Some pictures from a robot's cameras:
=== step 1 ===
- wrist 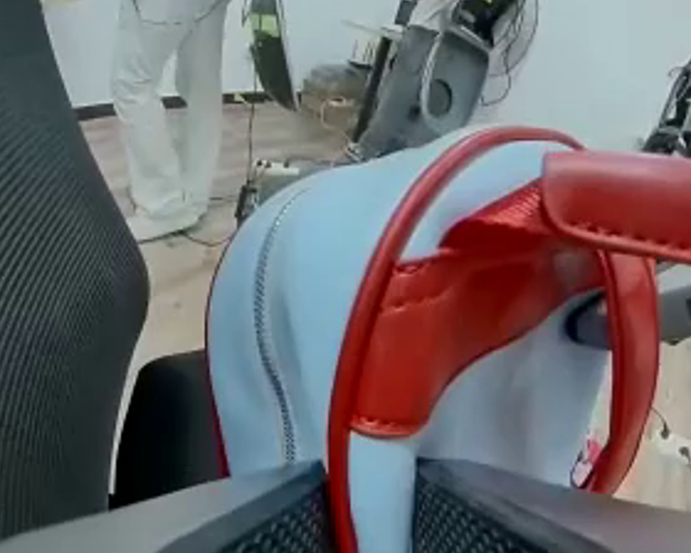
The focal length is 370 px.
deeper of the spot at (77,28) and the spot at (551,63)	spot at (551,63)
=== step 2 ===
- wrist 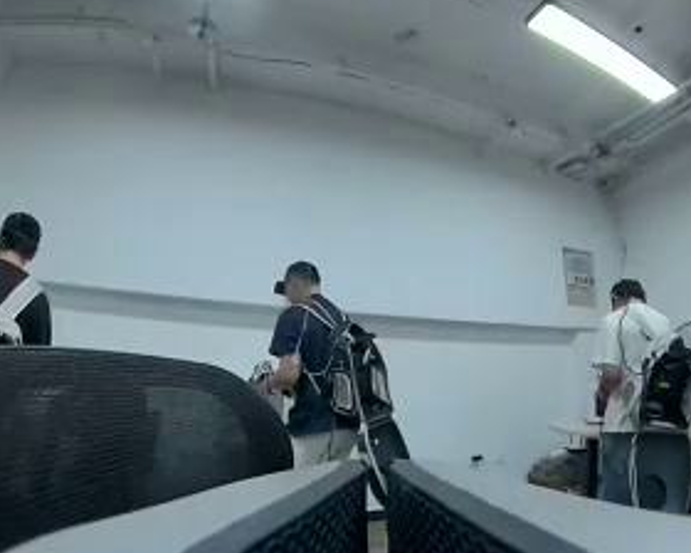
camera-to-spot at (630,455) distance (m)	1.31
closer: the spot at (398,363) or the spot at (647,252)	spot at (398,363)
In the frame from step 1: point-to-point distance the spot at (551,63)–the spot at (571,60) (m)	0.18
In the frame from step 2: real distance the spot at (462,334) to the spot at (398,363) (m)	0.60
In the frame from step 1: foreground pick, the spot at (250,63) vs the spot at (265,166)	spot at (265,166)
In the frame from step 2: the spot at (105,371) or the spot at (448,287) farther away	spot at (448,287)
